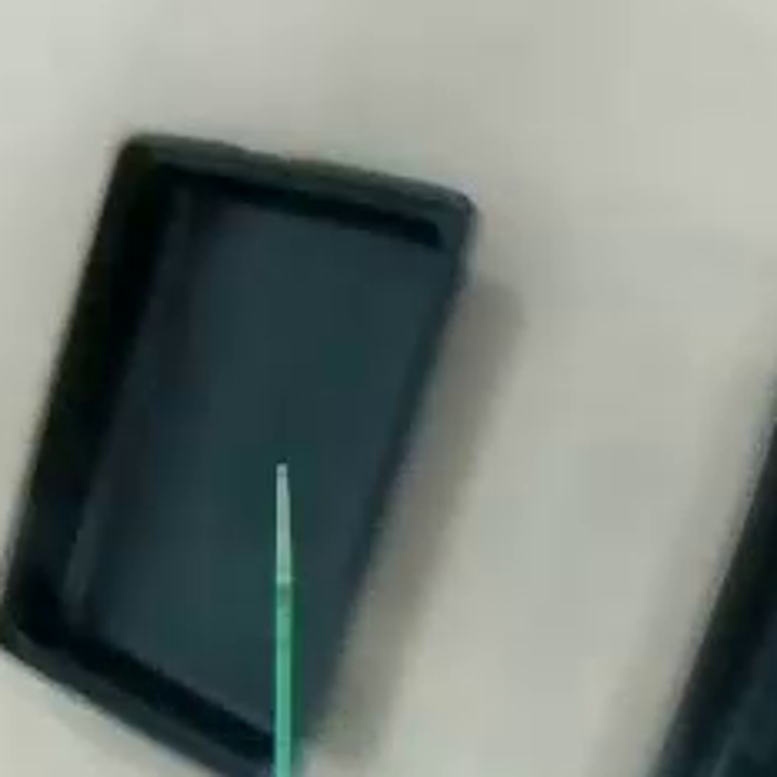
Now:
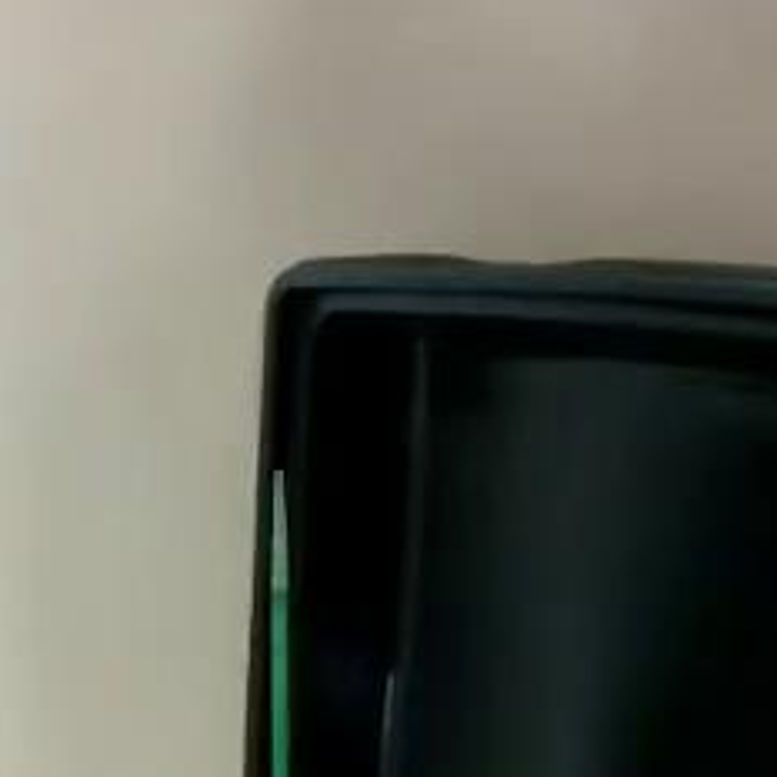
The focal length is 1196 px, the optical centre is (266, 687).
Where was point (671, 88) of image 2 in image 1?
[368, 92]
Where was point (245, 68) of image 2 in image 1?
[116, 19]
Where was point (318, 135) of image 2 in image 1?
[156, 71]
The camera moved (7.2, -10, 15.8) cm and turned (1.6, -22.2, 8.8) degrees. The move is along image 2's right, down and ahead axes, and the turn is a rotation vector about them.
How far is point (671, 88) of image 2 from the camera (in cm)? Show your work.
Match in image 1: (368, 92)
Lens distortion: too large to triangulate
Depth ≈ 17.3 cm
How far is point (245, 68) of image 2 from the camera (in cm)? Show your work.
Match in image 1: (116, 19)
Lens distortion: too large to triangulate
Depth ≈ 26.4 cm
